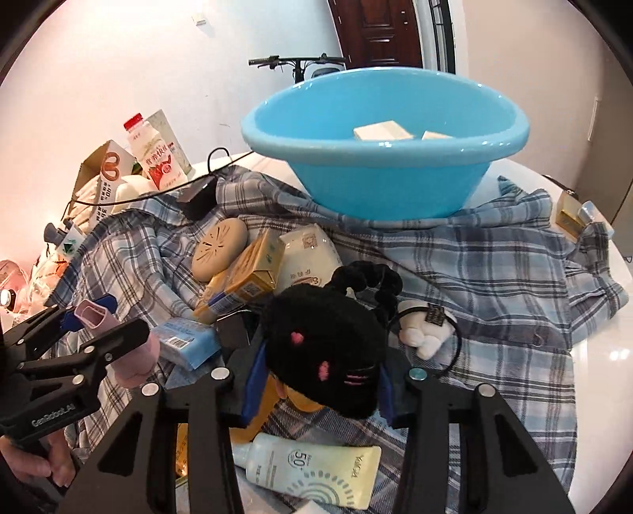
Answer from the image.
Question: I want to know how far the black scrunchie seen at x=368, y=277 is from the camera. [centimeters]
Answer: About 14.0 cm

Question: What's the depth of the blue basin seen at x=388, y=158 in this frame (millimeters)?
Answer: About 120 mm

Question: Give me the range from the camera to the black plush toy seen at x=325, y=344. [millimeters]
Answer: About 85 mm

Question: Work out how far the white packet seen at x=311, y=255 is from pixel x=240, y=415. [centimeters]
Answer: About 14.7 cm

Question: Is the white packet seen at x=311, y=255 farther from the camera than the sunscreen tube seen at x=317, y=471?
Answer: Yes

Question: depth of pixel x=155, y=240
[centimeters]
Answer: About 28.1 cm

